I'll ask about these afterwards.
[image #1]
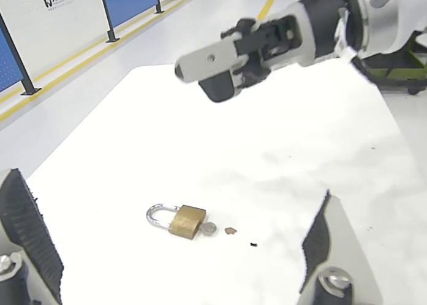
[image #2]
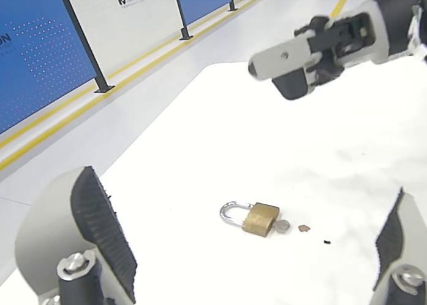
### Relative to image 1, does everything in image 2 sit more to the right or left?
right

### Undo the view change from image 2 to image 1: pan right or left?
left

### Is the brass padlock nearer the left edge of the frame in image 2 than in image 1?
no

